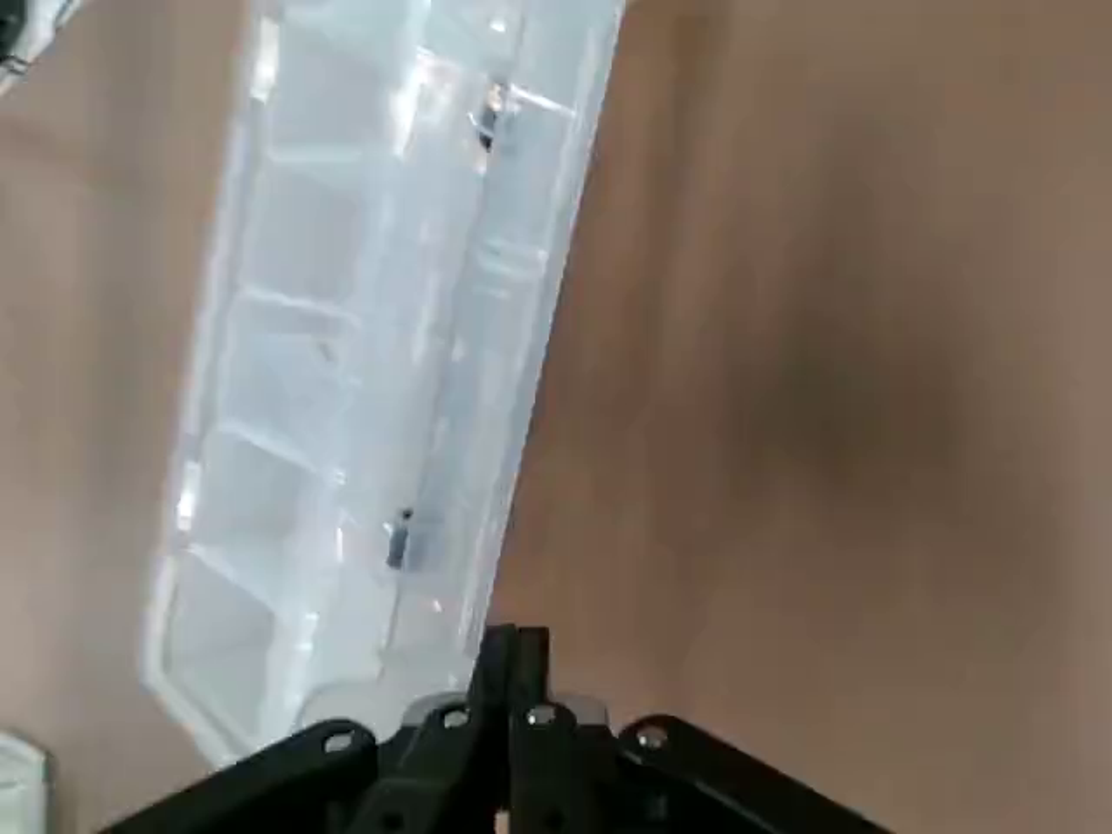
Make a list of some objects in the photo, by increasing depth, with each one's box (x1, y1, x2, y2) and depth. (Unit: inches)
small dark metal part: [386, 507, 414, 570], 9.6 in
white plastic container: [144, 0, 624, 764], 10.4 in

